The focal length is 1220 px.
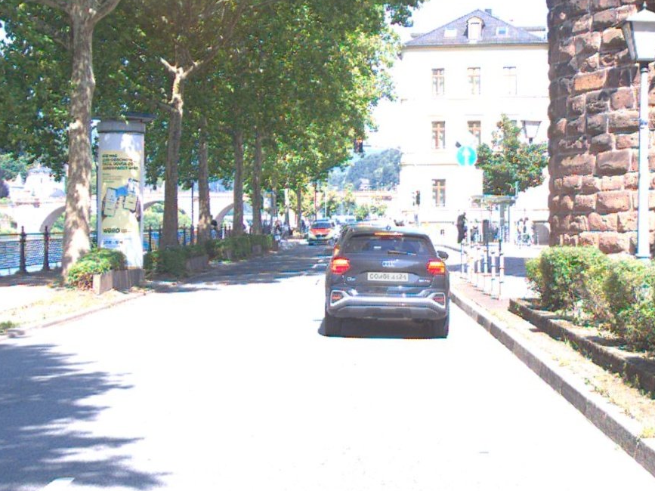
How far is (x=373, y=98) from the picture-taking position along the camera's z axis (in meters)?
61.0

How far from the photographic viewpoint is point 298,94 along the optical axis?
64.3 m

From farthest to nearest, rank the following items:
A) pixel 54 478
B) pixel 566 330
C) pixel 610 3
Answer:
pixel 610 3 → pixel 566 330 → pixel 54 478

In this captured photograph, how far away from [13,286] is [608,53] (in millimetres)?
14635

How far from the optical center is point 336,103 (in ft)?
185

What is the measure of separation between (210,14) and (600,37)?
61.4ft

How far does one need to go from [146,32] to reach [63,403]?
94.7 ft

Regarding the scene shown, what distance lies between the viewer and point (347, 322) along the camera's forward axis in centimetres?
1716

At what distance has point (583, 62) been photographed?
2718cm

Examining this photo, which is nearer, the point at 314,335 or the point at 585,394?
the point at 585,394

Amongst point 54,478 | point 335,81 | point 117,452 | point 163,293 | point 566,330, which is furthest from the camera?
point 335,81

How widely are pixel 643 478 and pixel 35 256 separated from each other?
30837 mm

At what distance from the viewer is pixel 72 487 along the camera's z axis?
737cm

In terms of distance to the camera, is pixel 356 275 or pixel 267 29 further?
pixel 267 29

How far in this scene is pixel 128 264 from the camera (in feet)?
107

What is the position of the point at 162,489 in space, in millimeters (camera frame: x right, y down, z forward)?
(-966, 1371, 7288)

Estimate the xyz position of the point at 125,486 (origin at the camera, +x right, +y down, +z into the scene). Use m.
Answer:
(-1.19, 1.35, 7.30)

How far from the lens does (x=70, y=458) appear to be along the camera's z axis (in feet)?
26.9

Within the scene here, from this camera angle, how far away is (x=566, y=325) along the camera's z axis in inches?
573

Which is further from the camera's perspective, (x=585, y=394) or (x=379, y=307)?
(x=379, y=307)

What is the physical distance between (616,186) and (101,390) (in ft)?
55.8

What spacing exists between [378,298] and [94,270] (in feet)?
38.0

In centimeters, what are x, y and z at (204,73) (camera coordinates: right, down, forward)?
(-499, -668, 4994)
